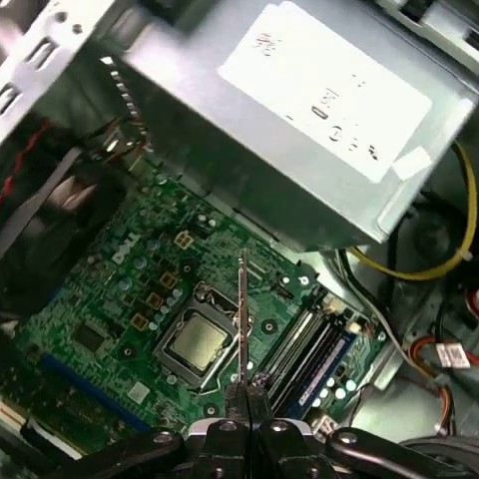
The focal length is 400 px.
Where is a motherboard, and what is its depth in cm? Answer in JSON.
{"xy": [130, 349], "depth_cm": 29.1}
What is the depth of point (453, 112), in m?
0.16
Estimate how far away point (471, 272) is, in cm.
28.4
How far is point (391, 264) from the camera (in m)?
0.31
